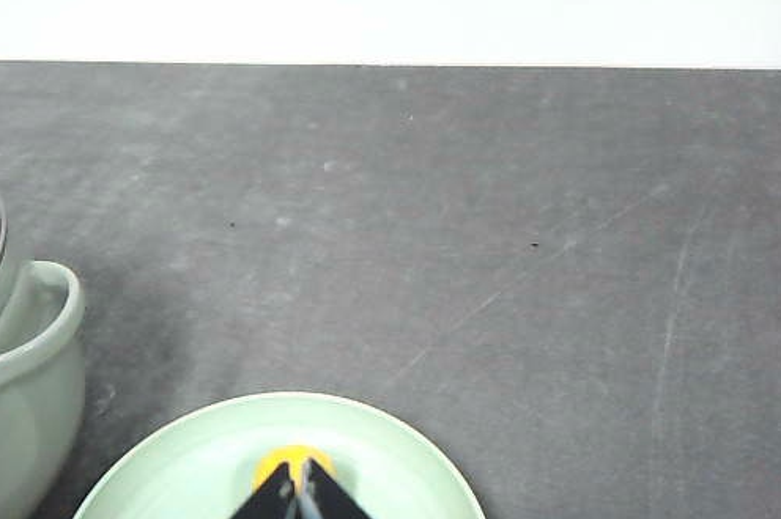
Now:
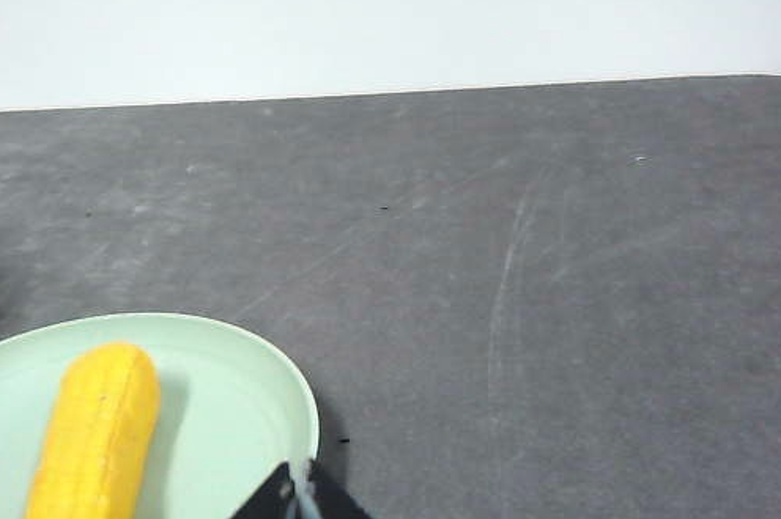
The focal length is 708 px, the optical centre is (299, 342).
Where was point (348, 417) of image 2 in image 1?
out of view
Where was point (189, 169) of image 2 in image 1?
[327, 167]
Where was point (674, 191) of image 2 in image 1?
out of view
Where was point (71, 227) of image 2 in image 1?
[218, 241]
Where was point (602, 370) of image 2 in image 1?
[764, 499]
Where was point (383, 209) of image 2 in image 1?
[533, 247]
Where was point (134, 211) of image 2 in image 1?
[277, 224]
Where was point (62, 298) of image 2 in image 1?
[221, 337]
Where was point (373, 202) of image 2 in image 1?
[523, 235]
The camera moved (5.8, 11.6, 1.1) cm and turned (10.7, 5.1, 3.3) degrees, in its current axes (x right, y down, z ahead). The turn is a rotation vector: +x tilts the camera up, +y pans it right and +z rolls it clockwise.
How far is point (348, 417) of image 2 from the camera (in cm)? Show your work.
In image 1: out of view, so can't triangulate
Estimated depth ≈ 32.5 cm
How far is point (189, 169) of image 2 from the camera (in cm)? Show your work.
In image 1: (327, 167)
Lens distortion: small
Corrected for the turn = (327, 167) rotated by (-10.7, -5.1, -3.3) degrees = (258, 303)
Disparity in y = 303 - 169 = 134 px
Pixels from centre = 303 - 342 = -39 px
Depth = (focal length × move down - pixels from centre × move ahead) / disparity = (708 × 11.6 - (-39) × 1.1) / 134 = (8212.8 - (-42.9)) / 134 = 8255.7 / 134 = 61.6 cm
